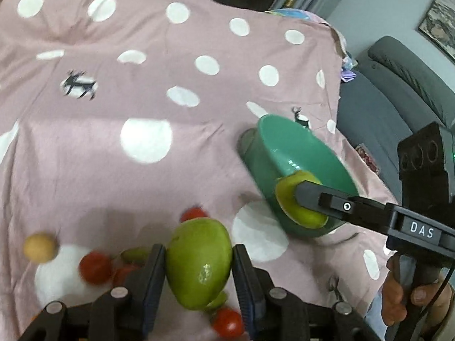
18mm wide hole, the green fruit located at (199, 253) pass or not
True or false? False
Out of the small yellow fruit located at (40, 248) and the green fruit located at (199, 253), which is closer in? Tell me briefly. The green fruit is closer to the camera.
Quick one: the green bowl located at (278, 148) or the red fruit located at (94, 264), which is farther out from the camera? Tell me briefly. I'd go with the green bowl.
